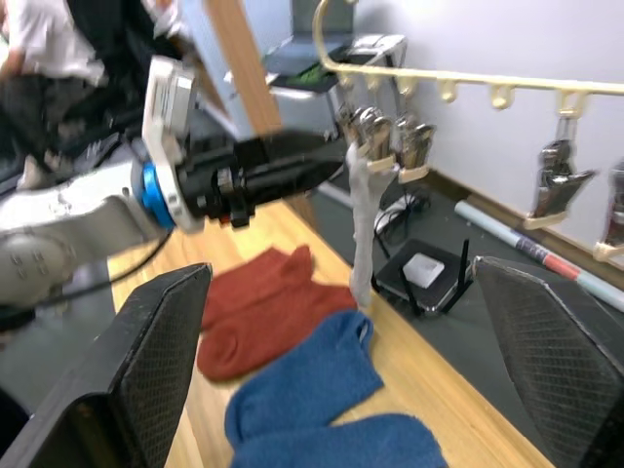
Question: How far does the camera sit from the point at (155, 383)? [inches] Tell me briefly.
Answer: It's 2.7 inches away.

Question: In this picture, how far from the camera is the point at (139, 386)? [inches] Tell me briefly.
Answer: That's 2.5 inches.

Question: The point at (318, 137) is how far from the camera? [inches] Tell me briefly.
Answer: About 11.0 inches.

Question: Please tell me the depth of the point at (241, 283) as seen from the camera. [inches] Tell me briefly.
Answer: It's 19.8 inches away.

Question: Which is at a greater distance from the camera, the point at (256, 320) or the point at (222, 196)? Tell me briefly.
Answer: That's the point at (256, 320).

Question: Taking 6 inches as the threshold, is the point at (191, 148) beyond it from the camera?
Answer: yes

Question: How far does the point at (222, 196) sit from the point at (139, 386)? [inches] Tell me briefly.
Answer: Straight line: 8.1 inches.

